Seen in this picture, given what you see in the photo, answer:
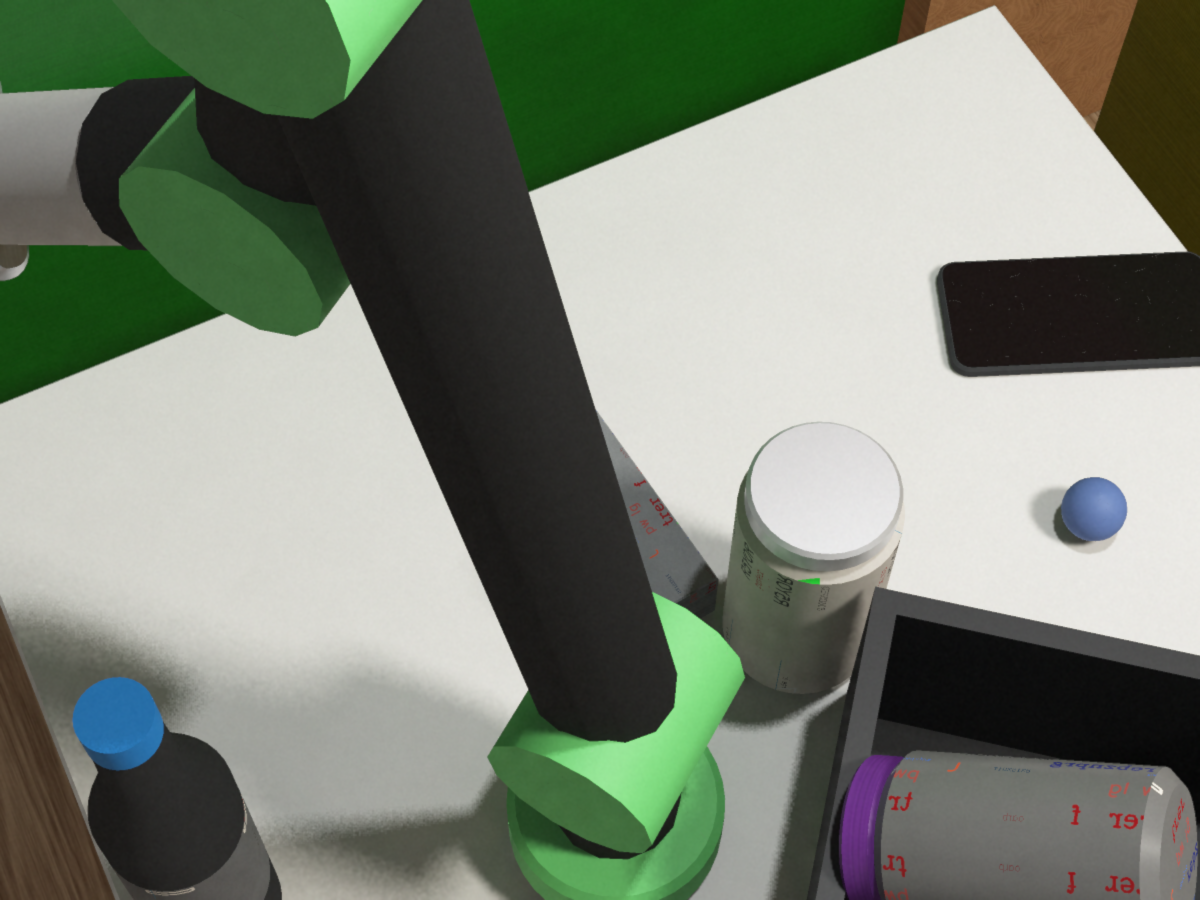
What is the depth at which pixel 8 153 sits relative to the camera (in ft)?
2.297

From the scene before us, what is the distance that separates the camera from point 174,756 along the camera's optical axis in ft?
2.546

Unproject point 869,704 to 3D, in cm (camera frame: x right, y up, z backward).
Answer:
(11.5, -10.8, -86.4)

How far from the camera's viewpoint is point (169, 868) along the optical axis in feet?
2.650

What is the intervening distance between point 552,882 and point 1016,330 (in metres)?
0.397

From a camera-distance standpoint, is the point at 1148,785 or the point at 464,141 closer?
the point at 464,141

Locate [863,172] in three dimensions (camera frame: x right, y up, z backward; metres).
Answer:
(0.150, 0.158, -1.152)

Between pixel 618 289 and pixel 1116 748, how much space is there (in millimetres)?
364

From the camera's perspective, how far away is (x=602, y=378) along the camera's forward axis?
1.085 meters

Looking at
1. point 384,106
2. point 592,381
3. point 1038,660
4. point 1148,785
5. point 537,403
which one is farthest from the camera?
point 592,381

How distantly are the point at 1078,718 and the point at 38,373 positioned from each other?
661mm

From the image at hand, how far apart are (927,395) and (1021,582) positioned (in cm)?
11.7

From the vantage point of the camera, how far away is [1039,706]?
36.64 inches

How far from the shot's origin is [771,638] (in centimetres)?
94.3

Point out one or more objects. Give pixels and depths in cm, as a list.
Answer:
- bottle [166,804]: 78.6 cm

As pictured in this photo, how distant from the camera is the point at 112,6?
3.354 ft

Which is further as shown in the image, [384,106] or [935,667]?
[935,667]

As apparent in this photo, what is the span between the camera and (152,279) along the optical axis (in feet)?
3.982
